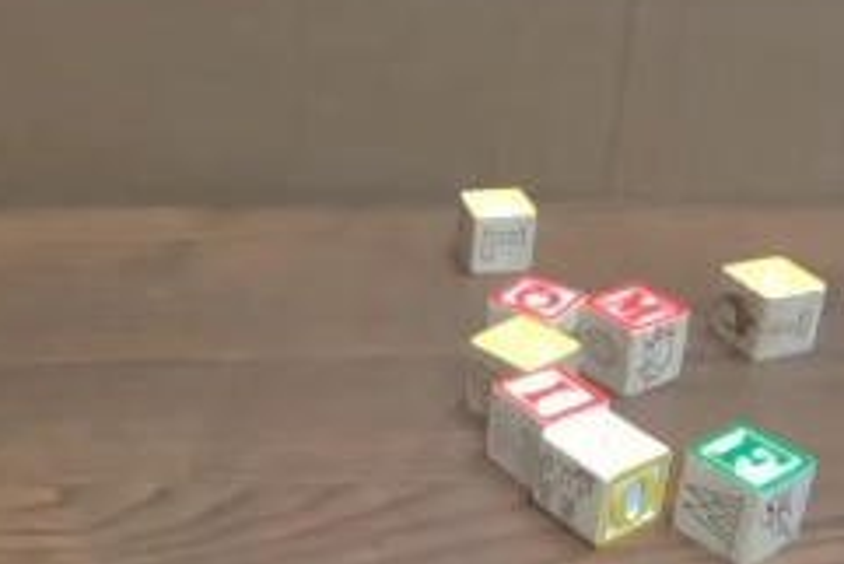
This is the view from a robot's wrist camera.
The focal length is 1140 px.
(1) Counting items across the picture from one side, which side, right or left, should you count from for the pale wooden letter cube at <768, 292> to be counted before the red-and-white block at <628, 320>?
Solution: right
(2) Scanning the photo from the right edge inward, does the pale wooden letter cube at <768, 292> show up later than the red-and-white block at <628, 320>?
Solution: no
